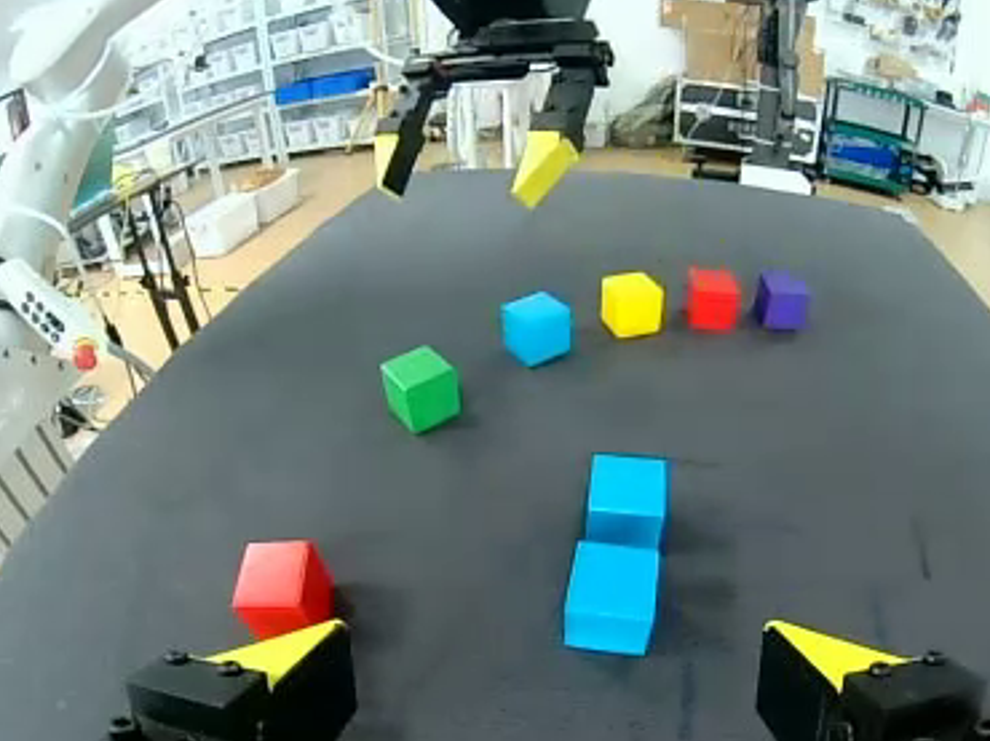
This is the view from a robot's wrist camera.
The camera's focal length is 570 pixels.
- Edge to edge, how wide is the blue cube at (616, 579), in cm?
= 3.0
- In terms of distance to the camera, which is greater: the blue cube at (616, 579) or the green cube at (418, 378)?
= green cube
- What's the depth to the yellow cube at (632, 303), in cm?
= 35.0
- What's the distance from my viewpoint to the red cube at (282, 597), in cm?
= 17.8
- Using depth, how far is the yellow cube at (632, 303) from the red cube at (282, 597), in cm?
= 26.4
